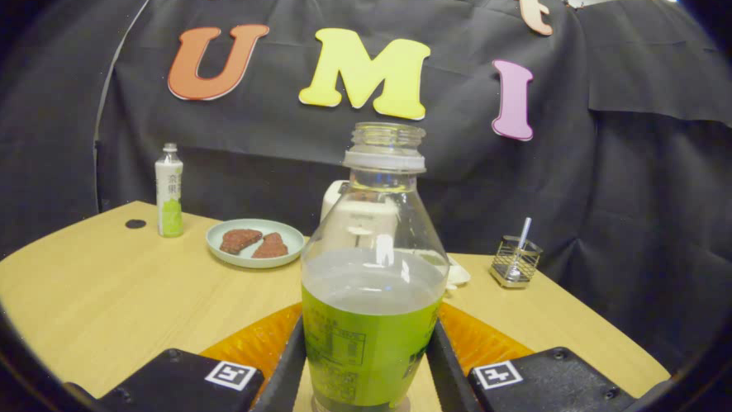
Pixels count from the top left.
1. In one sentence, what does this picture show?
A gripper is at a clear plastic bottle with a green label above a wooden table that holds another bottle, a plate with two brown pieces of food and a small wire basket, with colourful letters on a black backdrop behind.
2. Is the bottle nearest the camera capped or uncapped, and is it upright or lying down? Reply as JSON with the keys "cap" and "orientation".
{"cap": "uncapped", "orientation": "upright"}
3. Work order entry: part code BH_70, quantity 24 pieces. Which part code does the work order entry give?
The work order entry gives the part code BH_70.
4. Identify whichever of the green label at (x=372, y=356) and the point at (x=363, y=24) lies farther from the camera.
The point at (x=363, y=24)
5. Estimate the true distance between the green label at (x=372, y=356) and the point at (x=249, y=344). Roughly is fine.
0.05 m
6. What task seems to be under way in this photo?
Gripping a plastic bottle
